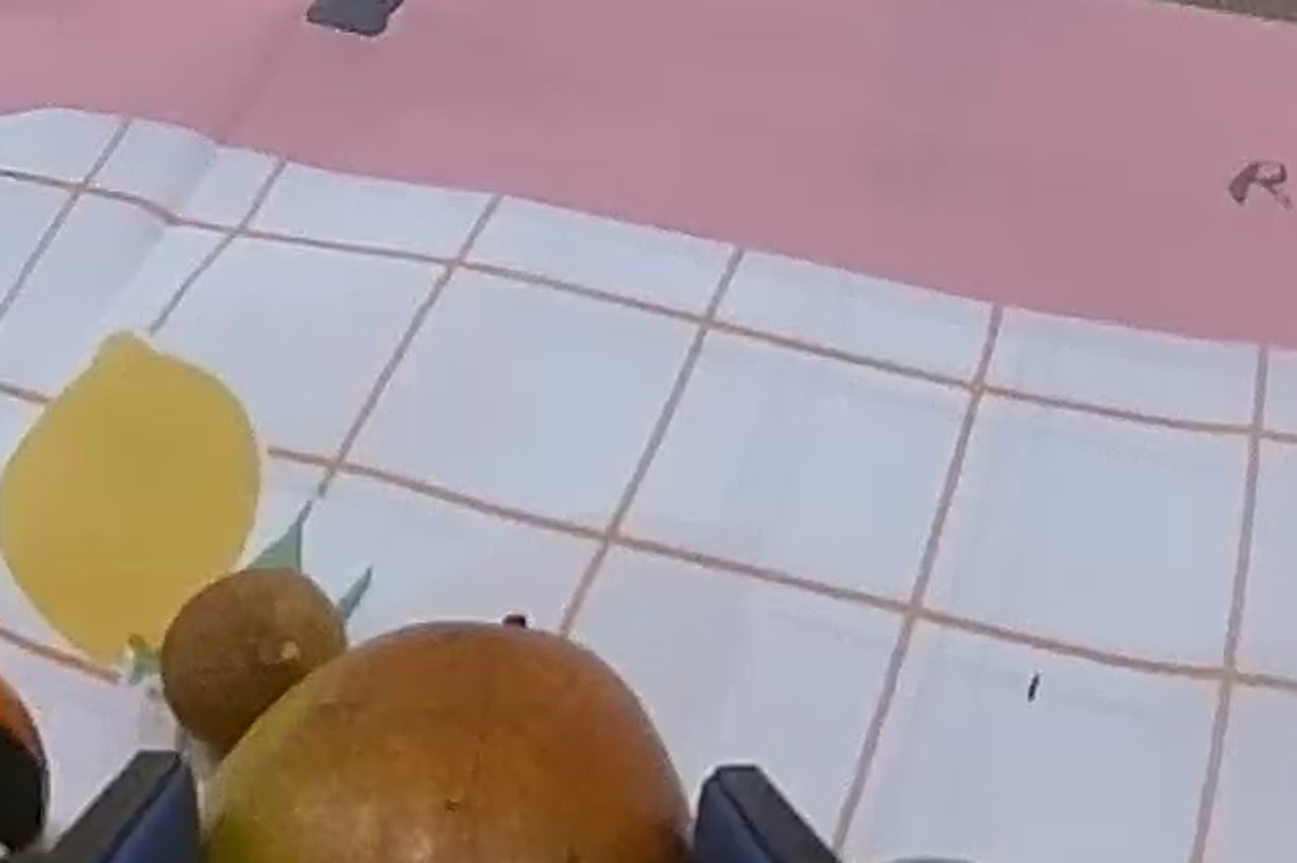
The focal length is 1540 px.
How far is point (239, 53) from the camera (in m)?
0.337
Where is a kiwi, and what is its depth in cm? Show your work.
Location: (243, 642)
Endpoints: (171, 707), (314, 583)
Size in the image = sqrt((314 - 171)**2 + (707 - 583)**2) = 189 px
Actual size ~ 2.7 cm
Distance = focal length * actual size / size in the image = 1540 * 2.7 / 189 = 22.0 cm
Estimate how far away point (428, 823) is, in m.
0.113
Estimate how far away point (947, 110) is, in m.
0.293
